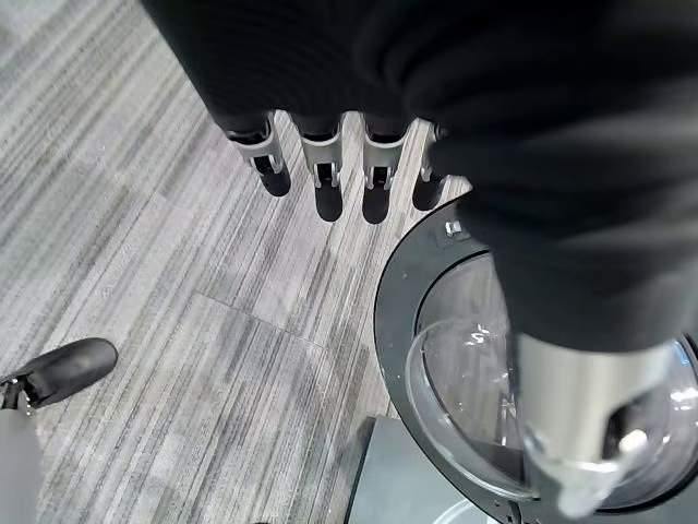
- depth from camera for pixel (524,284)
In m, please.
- approx. 0.068 m
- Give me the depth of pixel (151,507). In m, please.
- approx. 0.490 m
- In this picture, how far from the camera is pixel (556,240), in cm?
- approx. 5.4 cm
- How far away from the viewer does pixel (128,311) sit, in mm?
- approx. 507 mm
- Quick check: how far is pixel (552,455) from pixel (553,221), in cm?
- approx. 6.3 cm
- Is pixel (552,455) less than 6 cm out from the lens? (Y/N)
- N
